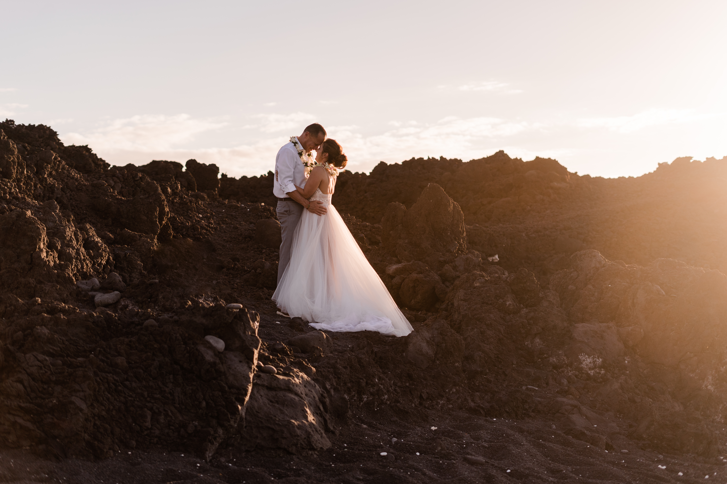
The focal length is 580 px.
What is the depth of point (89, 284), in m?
6.98
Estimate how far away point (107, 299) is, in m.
6.61
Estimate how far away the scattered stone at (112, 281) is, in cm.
719.5
